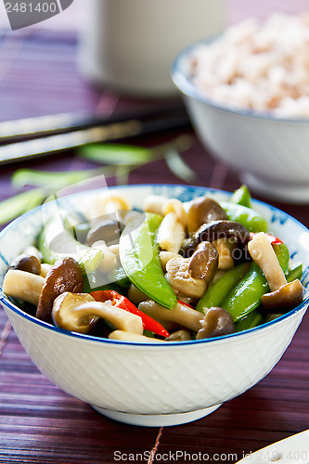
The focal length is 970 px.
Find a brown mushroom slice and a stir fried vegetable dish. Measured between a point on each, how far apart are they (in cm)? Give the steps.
Brown mushroom slice: at (92, 312), depth: about 35.3 cm
Stir fried vegetable dish: at (156, 269), depth: about 38.2 cm
Offset in the image plane: about 2.8 cm
Depth offset = 38.2 - 35.3 = 2.9 cm
Total distance = sqrt(offset in the image plane^2 + depth offset^2) = sqrt(2.8^2 + 2.9^2) = 4.0 cm
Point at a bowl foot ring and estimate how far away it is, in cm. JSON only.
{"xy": [156, 417], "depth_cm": 37.6}
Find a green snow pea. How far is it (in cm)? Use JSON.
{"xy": [146, 260], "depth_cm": 38.4}
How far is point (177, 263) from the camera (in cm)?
38.1
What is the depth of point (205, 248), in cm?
37.4
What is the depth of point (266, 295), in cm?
37.3
